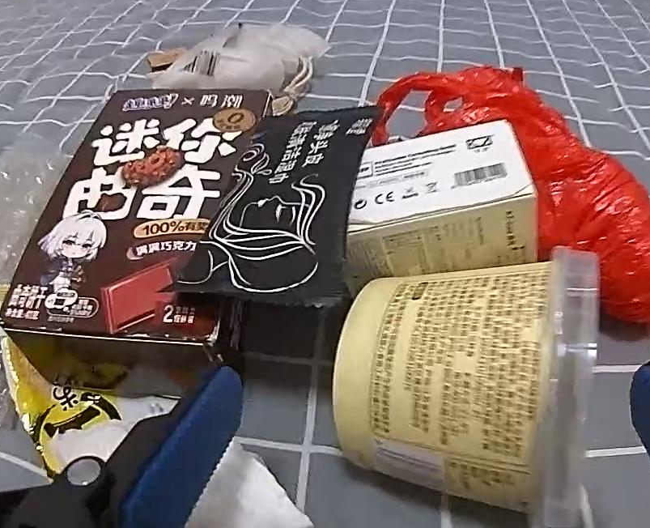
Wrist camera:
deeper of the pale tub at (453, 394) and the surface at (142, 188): The surface at (142, 188)
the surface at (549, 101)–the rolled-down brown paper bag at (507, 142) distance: Not in the image
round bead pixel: Not in frame
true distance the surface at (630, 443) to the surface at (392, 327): 11 cm
